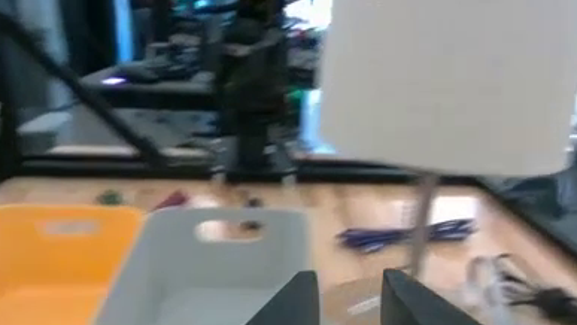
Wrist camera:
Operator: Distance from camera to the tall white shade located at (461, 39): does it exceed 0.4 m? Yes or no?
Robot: no
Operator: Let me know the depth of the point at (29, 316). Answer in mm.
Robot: Close to 388 mm.
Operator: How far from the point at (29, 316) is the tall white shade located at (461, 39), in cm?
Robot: It's about 38.0 cm.
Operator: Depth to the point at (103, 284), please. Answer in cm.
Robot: Estimated at 42.7 cm.
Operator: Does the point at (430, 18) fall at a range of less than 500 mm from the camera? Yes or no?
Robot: yes
